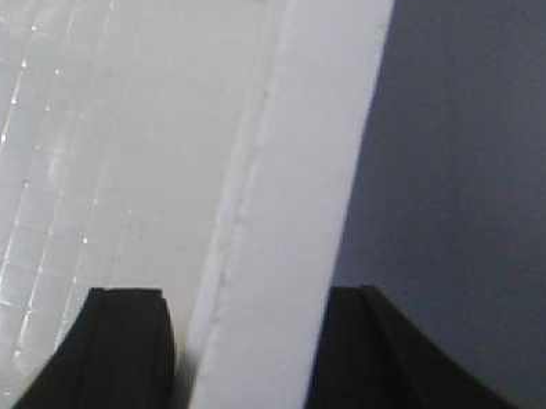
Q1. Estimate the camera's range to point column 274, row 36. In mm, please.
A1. I'd say 92mm.

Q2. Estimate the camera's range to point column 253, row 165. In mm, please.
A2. I'd say 86mm.

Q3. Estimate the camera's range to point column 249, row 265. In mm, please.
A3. I'd say 85mm.

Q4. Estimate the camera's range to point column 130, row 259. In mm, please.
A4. I'd say 344mm.

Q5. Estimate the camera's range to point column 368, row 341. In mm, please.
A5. I'd say 99mm.

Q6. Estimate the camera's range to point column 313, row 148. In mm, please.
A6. I'd say 88mm.

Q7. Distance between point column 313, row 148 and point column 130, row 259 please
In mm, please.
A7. The distance is about 270mm.

